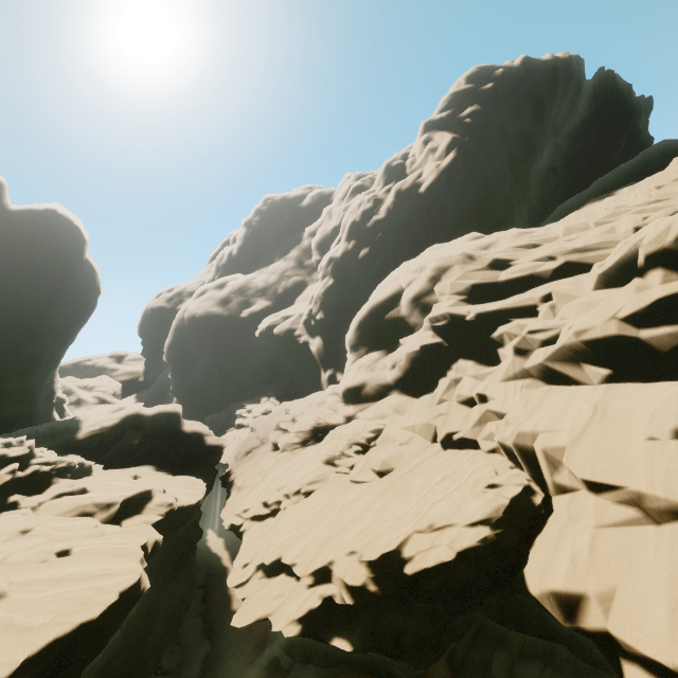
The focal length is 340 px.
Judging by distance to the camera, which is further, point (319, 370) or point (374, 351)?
point (319, 370)

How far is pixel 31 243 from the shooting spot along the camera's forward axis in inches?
1221

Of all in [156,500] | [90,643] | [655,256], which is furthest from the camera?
[156,500]

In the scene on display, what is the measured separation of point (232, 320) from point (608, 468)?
66227 mm

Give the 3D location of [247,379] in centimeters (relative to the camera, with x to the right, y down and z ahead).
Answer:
(-1676, 746, 6200)

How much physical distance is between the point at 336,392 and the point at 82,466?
17.8m

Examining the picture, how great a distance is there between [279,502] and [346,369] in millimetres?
13208

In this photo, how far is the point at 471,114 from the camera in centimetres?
4019

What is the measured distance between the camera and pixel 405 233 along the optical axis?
132ft

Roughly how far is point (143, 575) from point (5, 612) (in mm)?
3536

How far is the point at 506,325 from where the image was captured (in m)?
15.7

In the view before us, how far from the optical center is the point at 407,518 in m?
10.9

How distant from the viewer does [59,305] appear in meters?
34.1

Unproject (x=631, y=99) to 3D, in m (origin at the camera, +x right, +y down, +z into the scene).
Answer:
(36.16, -29.62, 41.84)

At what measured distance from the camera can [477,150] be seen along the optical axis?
122 feet

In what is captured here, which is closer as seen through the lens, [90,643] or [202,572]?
[90,643]

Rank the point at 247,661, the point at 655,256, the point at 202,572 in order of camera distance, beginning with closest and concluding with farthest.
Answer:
1. the point at 655,256
2. the point at 247,661
3. the point at 202,572

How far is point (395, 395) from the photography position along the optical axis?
72.0 feet

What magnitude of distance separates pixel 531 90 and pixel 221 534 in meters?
64.0

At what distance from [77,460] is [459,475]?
18.1 metres

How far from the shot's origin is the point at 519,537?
31.6 ft

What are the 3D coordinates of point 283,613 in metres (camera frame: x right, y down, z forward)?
(-1.68, 8.31, 10.25)

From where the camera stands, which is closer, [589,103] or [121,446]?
[121,446]
